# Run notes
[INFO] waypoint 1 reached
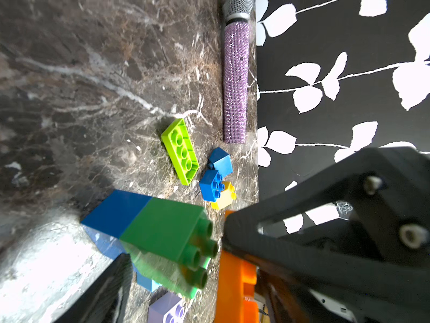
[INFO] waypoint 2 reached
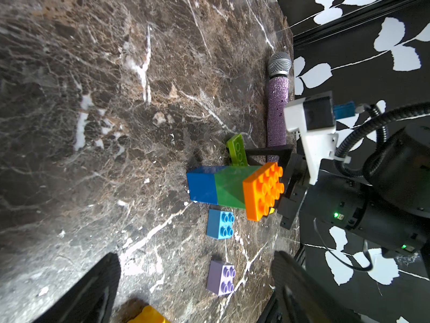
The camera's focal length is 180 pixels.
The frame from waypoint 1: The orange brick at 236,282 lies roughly 3.0 cm from the fingertips.
